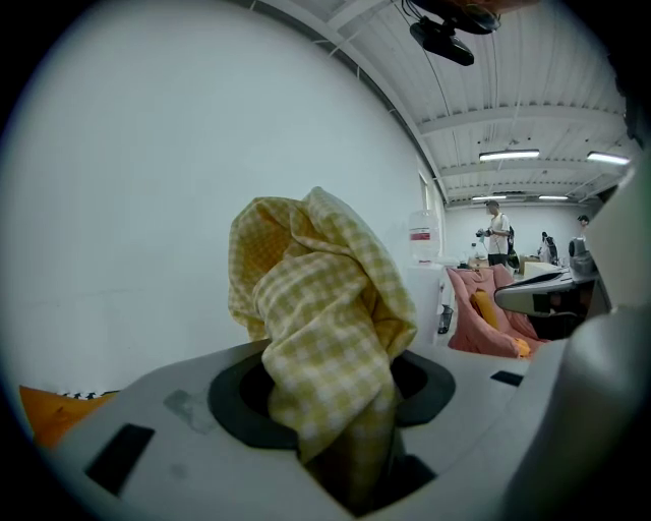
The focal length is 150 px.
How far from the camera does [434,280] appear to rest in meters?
1.01

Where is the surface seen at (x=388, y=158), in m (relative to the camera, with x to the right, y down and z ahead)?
(0.528, -0.905, 1.171)

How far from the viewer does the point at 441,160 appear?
2409 mm

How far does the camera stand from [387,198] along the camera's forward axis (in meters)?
1.13

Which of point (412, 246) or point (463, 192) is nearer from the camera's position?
point (412, 246)

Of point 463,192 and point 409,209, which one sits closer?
point 409,209

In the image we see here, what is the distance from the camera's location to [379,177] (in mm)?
1051

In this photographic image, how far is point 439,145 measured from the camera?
1954 millimetres

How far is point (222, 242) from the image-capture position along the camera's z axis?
0.40m

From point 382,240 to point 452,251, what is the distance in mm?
5337

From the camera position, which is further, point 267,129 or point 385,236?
point 385,236

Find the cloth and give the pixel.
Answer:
(320,304)

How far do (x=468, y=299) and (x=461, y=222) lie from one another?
18.156 ft

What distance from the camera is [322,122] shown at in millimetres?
650

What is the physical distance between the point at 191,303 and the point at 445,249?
6.02m

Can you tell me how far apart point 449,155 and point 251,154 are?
139.91 inches

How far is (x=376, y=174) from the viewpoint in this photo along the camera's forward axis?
1.02 metres

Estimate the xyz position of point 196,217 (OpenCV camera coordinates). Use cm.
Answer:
(-36.9, -12.0, 34.5)
